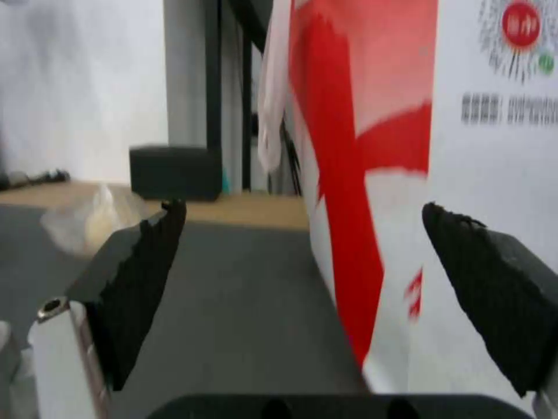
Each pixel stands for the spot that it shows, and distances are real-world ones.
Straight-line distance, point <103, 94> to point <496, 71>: 36.2in.
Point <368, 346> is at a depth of 7.4in.
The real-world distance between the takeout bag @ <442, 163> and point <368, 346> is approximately 3.9in.
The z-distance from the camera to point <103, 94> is 31.5in.
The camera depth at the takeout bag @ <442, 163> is 6.2in.
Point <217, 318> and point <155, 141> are 25.3in apart.
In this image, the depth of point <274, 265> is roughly 15.7in.
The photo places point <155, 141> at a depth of 32.0in.
